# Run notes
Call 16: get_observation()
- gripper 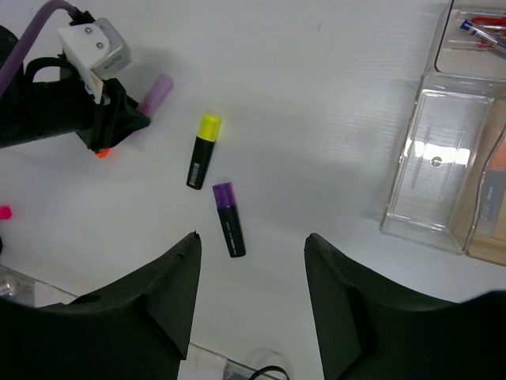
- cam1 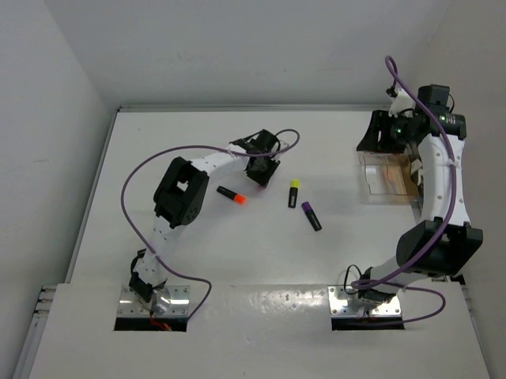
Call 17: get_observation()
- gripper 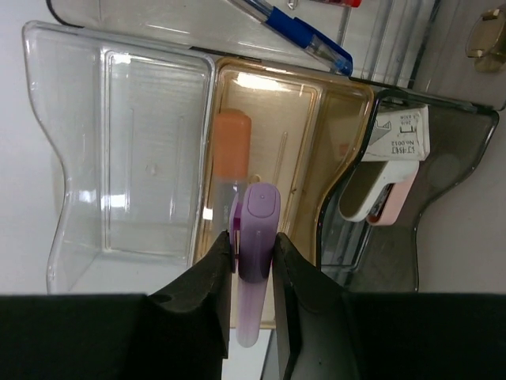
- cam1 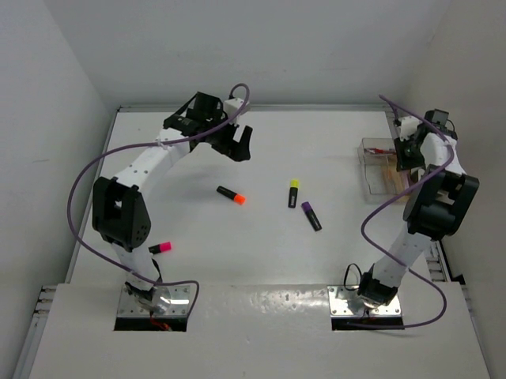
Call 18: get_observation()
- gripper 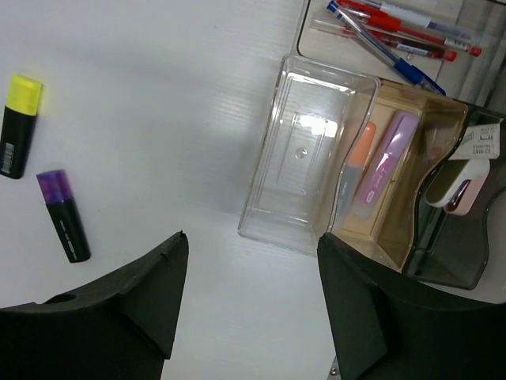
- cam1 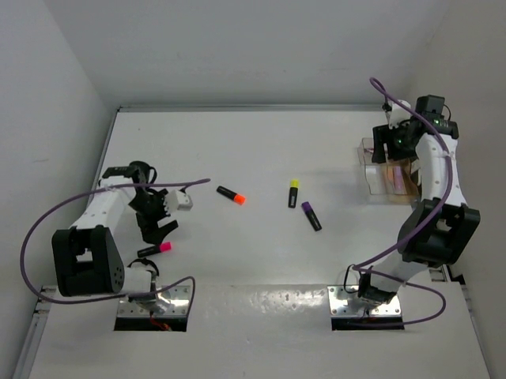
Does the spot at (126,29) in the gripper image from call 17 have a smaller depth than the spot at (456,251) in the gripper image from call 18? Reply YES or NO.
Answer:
YES
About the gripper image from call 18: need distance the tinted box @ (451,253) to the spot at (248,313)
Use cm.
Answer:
approximately 24 centimeters
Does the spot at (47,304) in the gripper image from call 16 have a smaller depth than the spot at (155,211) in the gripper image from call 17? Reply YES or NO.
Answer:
NO
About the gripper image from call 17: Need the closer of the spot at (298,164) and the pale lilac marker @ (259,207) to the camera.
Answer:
the pale lilac marker @ (259,207)
